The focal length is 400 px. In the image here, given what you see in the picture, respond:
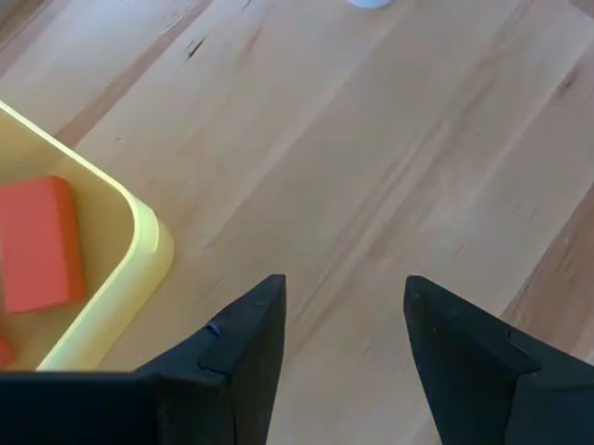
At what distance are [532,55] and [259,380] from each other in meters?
0.23

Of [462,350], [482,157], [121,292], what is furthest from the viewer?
[482,157]

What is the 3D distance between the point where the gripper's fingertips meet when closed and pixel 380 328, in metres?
0.09

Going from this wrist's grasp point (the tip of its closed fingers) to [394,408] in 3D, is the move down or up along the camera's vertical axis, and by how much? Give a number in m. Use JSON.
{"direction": "down", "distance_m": 0.067}

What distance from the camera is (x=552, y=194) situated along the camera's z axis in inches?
7.85

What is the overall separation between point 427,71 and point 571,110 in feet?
0.26

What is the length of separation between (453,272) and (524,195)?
0.06 metres

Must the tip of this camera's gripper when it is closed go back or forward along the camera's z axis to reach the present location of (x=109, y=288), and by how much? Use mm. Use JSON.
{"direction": "forward", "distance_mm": 31}

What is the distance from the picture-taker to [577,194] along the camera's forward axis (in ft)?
0.65

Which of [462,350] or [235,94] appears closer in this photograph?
[462,350]

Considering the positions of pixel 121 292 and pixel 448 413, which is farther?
pixel 121 292

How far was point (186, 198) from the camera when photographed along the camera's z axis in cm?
20.7

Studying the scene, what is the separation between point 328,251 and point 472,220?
75 millimetres

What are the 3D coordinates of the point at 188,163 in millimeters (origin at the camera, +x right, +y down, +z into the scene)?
(-56, -30, 210)

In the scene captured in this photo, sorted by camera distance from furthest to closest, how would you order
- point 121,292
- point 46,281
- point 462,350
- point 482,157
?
point 482,157 > point 46,281 > point 121,292 > point 462,350

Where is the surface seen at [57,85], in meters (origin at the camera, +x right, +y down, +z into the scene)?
(-0.129, -0.074, 0.221)

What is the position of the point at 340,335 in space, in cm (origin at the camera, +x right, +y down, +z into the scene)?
(2.1, 5.4, 19.1)

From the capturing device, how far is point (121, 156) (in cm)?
21.2

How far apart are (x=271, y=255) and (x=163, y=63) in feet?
0.40

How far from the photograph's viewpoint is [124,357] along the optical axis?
0.634 ft

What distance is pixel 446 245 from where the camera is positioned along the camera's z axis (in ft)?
0.65

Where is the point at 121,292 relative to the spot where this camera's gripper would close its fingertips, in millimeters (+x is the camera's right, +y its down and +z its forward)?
(-82, 7, 47)

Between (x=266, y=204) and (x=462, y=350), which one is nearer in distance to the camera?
(x=462, y=350)

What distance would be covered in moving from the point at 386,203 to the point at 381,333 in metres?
0.06

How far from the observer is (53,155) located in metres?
0.21

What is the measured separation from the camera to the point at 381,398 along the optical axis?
0.18m

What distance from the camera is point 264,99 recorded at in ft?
0.70
